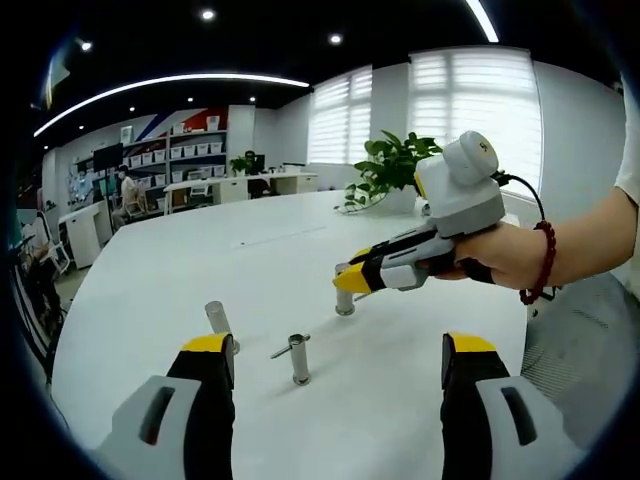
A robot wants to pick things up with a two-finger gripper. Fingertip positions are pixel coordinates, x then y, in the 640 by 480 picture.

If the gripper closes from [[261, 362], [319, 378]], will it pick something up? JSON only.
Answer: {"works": true}

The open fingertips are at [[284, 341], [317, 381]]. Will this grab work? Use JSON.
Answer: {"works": true}

